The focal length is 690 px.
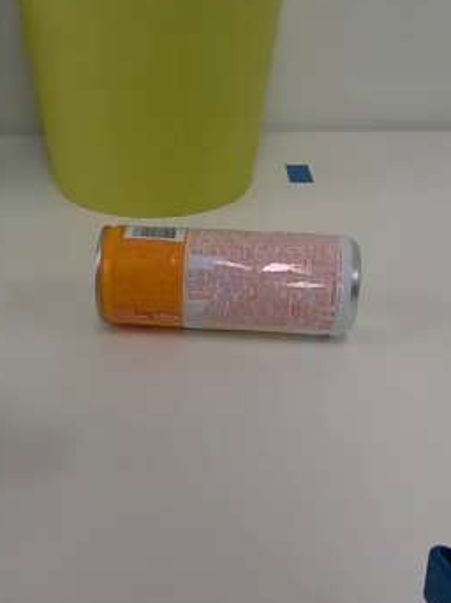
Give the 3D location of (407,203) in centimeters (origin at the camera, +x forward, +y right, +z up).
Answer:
(53.4, 13.4, 7.1)

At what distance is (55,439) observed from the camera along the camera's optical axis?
0.303 metres

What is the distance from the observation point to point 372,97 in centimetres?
65.9

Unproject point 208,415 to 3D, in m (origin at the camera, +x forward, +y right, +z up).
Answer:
(0.322, -0.008, -0.054)

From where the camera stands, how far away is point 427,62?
0.646 meters

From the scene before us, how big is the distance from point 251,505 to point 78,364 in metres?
0.125

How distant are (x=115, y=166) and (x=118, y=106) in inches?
1.66

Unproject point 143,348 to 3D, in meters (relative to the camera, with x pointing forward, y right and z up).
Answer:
(0.365, -0.044, -0.025)

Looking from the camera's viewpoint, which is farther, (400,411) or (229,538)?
(400,411)

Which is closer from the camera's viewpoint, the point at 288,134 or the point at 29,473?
the point at 29,473

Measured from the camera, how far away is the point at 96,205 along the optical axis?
0.505 metres

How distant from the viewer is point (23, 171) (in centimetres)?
56.7

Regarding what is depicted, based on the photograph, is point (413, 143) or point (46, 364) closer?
point (46, 364)

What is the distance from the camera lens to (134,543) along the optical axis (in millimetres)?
256

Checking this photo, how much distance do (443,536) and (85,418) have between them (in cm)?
16.2

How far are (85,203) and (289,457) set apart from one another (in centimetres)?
28.3

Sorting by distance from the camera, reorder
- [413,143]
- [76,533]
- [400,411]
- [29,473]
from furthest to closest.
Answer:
1. [413,143]
2. [400,411]
3. [29,473]
4. [76,533]

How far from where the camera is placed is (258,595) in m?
0.240

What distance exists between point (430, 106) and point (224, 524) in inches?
20.28

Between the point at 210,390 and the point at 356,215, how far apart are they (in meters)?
0.228

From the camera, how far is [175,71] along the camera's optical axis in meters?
0.444

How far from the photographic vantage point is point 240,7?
0.439 m

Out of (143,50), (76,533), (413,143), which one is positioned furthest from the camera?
(413,143)
